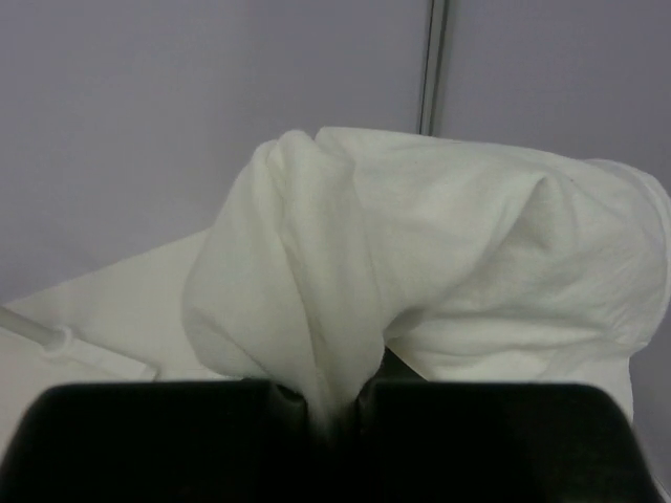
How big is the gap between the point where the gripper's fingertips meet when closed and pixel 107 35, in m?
0.493

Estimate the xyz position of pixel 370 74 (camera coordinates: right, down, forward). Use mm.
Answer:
(49, -286, 645)

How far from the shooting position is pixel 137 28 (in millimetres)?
471

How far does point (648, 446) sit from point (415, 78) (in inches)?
24.56

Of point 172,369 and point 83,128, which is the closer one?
point 83,128

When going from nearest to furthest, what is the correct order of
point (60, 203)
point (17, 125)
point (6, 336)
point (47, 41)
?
point (47, 41) → point (17, 125) → point (60, 203) → point (6, 336)

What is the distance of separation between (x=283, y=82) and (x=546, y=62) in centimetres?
34.7

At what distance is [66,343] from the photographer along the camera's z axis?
0.625 metres

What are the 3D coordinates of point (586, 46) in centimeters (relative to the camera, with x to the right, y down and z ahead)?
(24.8, -21.0, 40.7)

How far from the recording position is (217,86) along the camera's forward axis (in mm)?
563

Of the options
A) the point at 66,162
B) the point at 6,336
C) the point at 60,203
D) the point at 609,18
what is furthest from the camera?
the point at 6,336

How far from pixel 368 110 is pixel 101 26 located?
40.1 centimetres

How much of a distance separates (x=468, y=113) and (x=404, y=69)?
127mm

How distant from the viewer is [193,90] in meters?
0.555

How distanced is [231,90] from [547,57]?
0.405 meters

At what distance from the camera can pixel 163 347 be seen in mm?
631

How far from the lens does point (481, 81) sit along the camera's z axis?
580mm

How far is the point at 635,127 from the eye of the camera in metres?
0.388

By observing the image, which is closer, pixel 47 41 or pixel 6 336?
pixel 47 41

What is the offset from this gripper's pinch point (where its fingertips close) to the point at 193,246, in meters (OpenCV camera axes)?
(-0.259, -0.036, 0.582)

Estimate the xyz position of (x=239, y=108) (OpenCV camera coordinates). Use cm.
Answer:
(-14.8, -21.8, 60.4)

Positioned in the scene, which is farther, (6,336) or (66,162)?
(6,336)

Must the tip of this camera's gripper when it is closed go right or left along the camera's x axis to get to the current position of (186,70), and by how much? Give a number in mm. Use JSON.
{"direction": "left", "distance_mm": 198}

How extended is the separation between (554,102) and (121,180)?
0.603 m

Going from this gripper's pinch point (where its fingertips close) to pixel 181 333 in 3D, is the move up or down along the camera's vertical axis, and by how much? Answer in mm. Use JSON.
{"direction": "down", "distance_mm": 102}

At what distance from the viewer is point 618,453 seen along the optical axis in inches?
1.19

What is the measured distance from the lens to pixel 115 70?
49.7 centimetres
